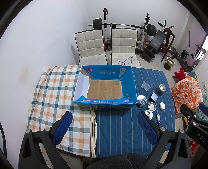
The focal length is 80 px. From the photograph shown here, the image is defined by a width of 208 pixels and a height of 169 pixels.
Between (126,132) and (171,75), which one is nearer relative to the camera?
(126,132)

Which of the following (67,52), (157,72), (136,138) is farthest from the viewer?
(67,52)

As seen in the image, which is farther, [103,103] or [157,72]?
[157,72]

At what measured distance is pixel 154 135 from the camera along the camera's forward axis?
6.2cm

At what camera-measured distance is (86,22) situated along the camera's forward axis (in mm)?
1491

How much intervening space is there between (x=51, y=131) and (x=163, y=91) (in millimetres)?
657

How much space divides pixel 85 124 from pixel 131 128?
0.923ft

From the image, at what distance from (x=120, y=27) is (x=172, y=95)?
1871mm

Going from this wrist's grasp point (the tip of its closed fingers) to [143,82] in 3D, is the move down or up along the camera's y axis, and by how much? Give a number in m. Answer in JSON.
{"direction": "up", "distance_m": 0.082}

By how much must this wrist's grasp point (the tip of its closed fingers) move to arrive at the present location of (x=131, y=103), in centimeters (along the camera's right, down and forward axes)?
(14.1, 4.4, 27.4)

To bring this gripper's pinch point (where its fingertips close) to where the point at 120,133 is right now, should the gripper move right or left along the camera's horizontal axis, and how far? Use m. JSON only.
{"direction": "right", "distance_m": 0.094}

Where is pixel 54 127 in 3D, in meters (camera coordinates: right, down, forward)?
(-0.059, 0.045, 0.072)

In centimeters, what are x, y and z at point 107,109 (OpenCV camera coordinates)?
(1.3, 12.9, 48.8)

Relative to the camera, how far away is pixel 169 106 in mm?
469

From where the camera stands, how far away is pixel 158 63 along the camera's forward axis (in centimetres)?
166.9

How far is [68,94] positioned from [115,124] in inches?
15.03

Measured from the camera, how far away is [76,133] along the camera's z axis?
0.42 m

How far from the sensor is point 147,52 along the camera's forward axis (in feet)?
5.10

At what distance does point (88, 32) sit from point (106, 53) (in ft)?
3.15

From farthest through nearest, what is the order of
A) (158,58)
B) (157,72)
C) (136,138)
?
1. (158,58)
2. (157,72)
3. (136,138)

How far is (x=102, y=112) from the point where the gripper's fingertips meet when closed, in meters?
0.37

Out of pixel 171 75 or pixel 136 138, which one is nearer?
pixel 136 138

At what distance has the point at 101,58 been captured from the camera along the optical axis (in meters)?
1.17

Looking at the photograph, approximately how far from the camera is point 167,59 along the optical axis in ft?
4.59

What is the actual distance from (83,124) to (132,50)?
49.10 inches

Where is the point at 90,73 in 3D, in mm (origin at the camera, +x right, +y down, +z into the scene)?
(-109, -112, 560)

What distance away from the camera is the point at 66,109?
1.628ft
